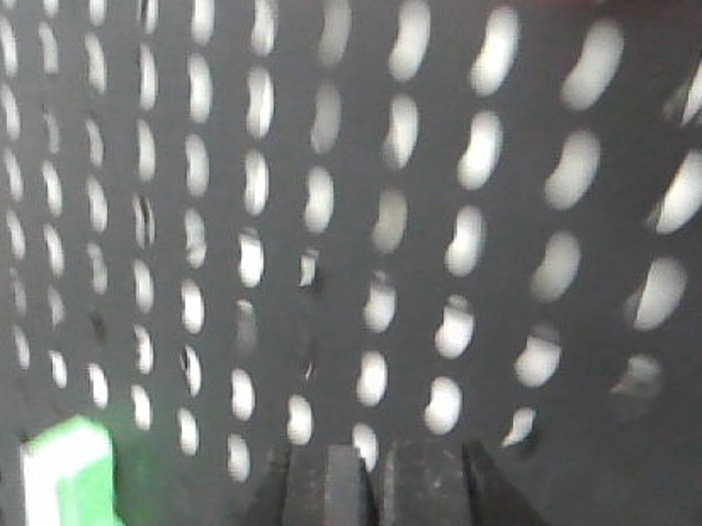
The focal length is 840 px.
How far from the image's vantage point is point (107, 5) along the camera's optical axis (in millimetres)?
181

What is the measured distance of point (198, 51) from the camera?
0.170m

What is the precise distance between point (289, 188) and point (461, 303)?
0.041m

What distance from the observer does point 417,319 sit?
0.156 meters

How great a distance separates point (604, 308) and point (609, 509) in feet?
0.119

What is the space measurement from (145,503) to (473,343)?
0.360 feet

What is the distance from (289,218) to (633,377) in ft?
0.233

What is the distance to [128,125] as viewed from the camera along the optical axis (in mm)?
187

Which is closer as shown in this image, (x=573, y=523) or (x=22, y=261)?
(x=573, y=523)

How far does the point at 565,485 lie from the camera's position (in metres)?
0.147

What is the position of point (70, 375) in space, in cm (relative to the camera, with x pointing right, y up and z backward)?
(-7.3, -3.0, -22.4)

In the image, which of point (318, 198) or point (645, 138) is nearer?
point (645, 138)

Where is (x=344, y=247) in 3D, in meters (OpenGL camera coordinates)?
(-0.001, 0.003, -0.161)

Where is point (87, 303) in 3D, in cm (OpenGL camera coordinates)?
(-6.5, -1.0, -21.2)

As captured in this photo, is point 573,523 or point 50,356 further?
point 50,356

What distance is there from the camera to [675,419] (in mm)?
134

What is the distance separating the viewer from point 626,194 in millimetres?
129

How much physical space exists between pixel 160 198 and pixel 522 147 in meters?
0.086

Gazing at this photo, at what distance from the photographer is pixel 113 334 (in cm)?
20.9

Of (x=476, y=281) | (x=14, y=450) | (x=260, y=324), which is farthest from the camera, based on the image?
(x=14, y=450)

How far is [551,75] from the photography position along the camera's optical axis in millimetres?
130

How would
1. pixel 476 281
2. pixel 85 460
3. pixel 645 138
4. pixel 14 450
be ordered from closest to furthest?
pixel 645 138
pixel 476 281
pixel 85 460
pixel 14 450

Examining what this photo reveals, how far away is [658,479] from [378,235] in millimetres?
64
